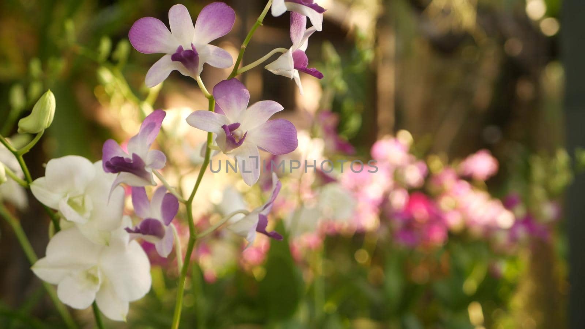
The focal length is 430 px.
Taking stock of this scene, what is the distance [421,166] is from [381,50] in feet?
2.89

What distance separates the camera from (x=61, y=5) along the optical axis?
4.13 ft

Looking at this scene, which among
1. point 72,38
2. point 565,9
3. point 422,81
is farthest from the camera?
point 422,81

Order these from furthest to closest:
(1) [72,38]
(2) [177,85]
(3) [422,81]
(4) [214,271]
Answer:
(3) [422,81], (2) [177,85], (4) [214,271], (1) [72,38]

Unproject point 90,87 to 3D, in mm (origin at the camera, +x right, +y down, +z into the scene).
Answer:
(-656, -248, 1397)

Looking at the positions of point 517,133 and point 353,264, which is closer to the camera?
point 353,264

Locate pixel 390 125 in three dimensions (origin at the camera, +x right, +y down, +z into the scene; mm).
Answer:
(399, -157, 1755)

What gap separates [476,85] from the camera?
2334 mm

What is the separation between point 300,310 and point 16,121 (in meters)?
0.91

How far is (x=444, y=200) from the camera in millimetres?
1000

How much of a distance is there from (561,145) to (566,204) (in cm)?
136

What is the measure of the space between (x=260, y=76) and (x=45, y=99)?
1.89 metres

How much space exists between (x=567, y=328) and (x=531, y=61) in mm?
1456

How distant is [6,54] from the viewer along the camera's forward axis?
4.17 feet

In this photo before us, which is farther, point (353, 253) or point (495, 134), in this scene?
point (495, 134)

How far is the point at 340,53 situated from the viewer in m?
2.21

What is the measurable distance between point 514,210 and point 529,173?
809mm

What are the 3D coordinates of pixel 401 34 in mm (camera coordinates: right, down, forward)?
(412, -492, 1627)

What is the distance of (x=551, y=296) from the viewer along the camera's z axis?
1251 millimetres

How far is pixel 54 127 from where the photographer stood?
116 centimetres

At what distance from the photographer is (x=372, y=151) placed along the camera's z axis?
0.92 meters

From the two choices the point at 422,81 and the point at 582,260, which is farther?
the point at 422,81

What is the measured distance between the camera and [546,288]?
4.10 ft
